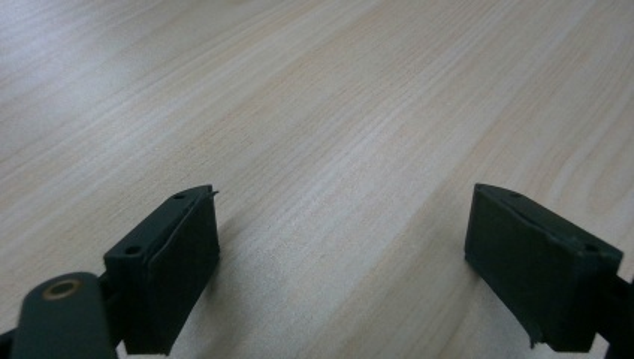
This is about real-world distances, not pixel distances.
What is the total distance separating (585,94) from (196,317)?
17.4 cm

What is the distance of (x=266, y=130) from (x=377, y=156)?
0.044 m

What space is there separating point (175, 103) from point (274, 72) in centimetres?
4.3

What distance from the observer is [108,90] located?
136 millimetres

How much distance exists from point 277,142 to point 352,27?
7.6 cm

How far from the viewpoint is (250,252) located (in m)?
0.103

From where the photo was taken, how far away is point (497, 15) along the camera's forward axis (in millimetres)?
163

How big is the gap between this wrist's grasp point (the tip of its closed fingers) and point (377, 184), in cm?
1.3

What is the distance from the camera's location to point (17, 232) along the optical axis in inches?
4.13

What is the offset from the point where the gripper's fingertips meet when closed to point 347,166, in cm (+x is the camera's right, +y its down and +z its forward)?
(0.2, -1.2, 0.5)

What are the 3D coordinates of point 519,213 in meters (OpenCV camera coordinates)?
(0.046, 0.008, 0.073)

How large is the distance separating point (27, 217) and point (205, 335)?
0.074 metres

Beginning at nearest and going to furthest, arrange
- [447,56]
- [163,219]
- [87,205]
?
[163,219], [87,205], [447,56]

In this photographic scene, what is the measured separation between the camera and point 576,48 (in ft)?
0.499

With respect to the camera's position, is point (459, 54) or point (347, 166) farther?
point (459, 54)

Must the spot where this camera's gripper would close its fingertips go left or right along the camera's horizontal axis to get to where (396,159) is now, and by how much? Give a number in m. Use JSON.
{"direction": "right", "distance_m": 0.020}

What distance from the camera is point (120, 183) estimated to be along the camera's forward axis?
0.114m

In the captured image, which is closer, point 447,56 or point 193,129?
point 193,129

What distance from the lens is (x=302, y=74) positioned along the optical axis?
0.142 m

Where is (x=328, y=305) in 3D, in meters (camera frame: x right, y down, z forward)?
(0.003, 0.037, 0.096)

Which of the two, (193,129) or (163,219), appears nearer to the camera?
(163,219)

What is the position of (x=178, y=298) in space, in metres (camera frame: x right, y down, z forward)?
(-0.027, 0.023, 0.063)

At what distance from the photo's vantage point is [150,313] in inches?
2.17

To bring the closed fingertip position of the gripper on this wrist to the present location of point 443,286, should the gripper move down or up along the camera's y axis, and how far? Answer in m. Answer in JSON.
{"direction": "down", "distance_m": 0.025}

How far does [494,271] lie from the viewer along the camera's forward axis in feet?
0.268

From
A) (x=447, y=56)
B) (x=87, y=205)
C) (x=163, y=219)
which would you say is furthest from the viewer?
(x=447, y=56)
